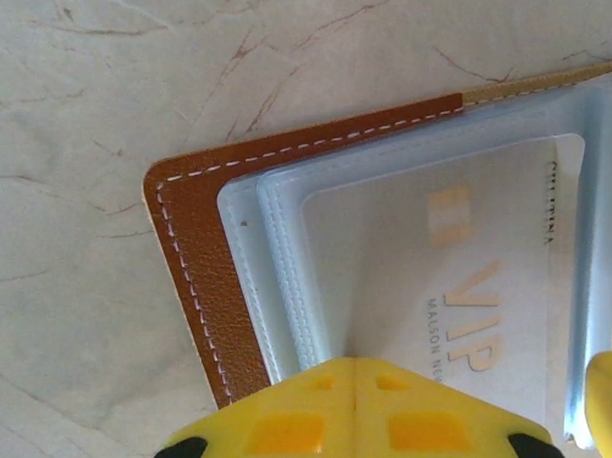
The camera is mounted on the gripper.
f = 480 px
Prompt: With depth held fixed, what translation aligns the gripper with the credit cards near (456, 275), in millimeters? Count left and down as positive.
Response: [-20, -18]

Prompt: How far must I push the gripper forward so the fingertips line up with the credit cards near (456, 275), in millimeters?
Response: 10

